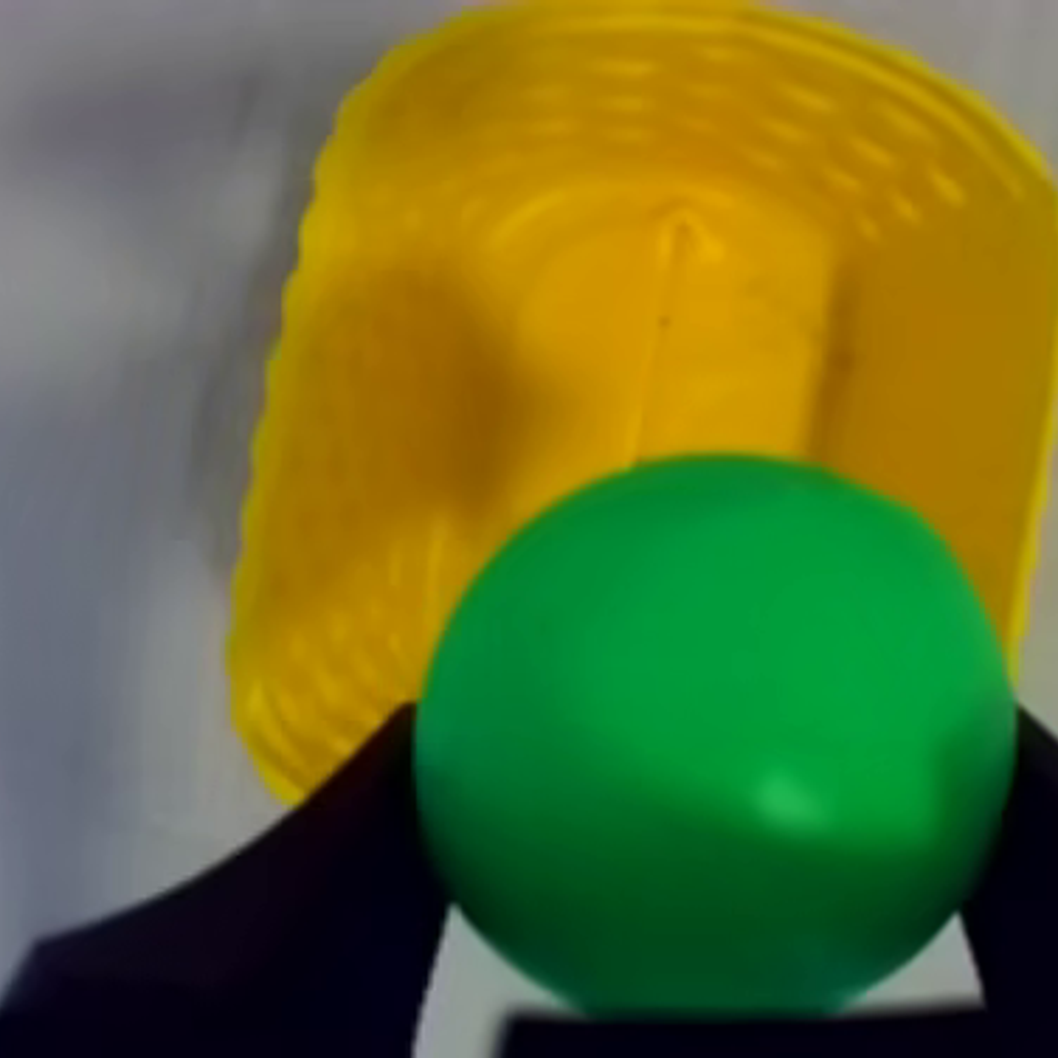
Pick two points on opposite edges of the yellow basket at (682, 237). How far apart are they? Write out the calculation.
Real size: about 19.4 cm
Edges: (272, 368), (1045, 473)
Size in pixels = sqrt((1045 - 272)^2 + (473 - 368)^2) = 780 px
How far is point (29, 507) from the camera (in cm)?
34.9
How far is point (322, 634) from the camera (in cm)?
27.6
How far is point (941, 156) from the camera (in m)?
0.284
